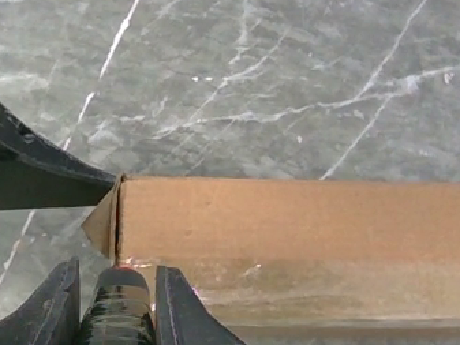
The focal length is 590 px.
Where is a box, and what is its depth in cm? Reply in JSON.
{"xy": [329, 257], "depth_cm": 25.0}
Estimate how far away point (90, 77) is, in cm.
46.2
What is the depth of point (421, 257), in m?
0.251
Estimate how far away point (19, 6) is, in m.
0.475
